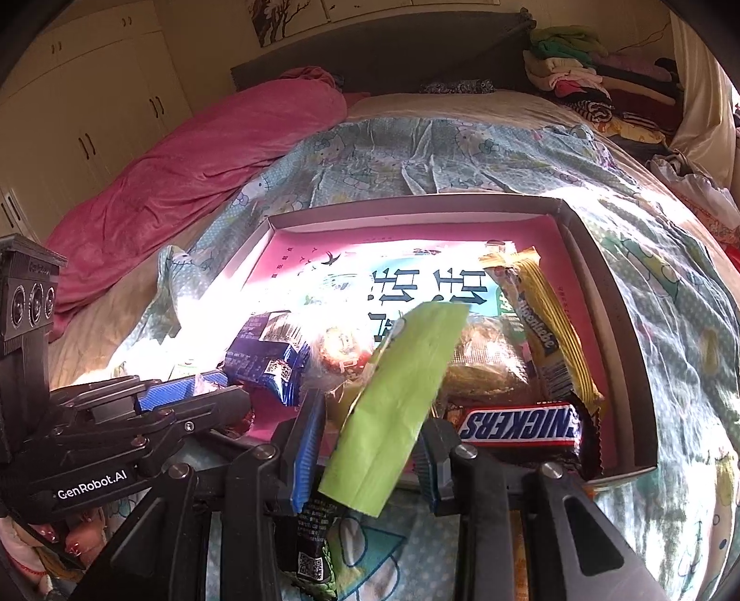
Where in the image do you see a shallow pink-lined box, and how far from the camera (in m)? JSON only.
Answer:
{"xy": [603, 283], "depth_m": 0.146}

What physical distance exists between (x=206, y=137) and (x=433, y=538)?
0.81 metres

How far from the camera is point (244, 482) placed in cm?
6.0

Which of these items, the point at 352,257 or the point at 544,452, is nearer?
the point at 544,452

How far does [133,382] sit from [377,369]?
161 millimetres

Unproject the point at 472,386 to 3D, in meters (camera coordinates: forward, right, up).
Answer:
(0.124, 0.047, -0.039)

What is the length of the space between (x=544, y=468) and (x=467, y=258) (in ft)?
0.59

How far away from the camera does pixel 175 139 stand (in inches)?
20.51

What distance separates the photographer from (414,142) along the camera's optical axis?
1.512 ft

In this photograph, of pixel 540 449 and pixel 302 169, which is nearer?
pixel 540 449

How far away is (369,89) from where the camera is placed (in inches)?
61.67

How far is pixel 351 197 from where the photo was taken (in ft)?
1.19

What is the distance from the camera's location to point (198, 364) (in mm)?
174

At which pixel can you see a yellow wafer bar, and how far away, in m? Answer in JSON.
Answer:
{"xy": [546, 340], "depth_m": 0.121}

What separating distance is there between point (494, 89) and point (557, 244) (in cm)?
160.2

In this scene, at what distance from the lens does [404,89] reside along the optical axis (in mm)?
1493

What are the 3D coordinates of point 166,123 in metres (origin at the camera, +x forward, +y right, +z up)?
(1.753, -1.787, 1.622)

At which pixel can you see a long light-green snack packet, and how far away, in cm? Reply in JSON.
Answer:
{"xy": [399, 397], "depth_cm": 8.9}

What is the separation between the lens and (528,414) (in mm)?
101

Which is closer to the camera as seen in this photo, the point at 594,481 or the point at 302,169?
the point at 594,481
